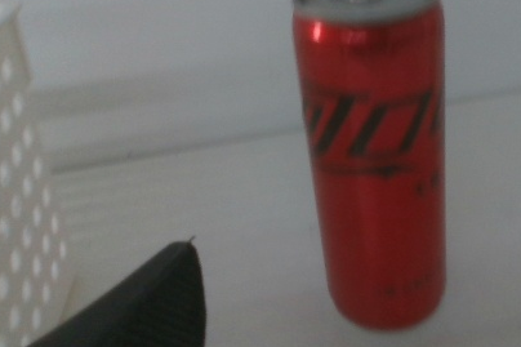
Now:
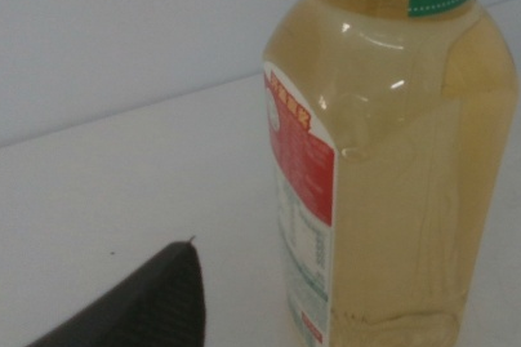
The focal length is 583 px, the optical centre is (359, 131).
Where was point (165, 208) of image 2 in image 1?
out of view
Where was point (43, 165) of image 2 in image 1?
[513, 117]
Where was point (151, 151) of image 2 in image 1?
out of view
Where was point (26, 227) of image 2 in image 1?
out of view
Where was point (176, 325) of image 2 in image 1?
on the gripper
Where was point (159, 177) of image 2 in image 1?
out of view
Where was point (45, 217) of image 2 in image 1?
out of view
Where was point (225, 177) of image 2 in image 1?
out of view
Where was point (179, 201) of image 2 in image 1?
out of view
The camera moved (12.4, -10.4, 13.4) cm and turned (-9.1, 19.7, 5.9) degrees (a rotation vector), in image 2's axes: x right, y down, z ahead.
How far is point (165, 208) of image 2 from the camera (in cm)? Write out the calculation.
In image 1: out of view, so can't triangulate
Estimated depth ≈ 29.2 cm
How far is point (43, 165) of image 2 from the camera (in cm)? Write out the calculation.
In image 1: (513, 117)
Lens distortion: small
With the camera's turn undone = (513, 117) rotated by (9.1, -19.7, -5.9) degrees = (303, 19)
Disparity in x = 303 - 43 = 260 px
Pixels from centre = 303 - 359 = -56 px
Depth = (focal length · move right - pixels from centre · move ahead) / disparity = (583 · 12.4 - (-56) · 13.4) / 260 = (7229.2 - (-750.4)) / 260 = 7979.6 / 260 = 30.7 cm
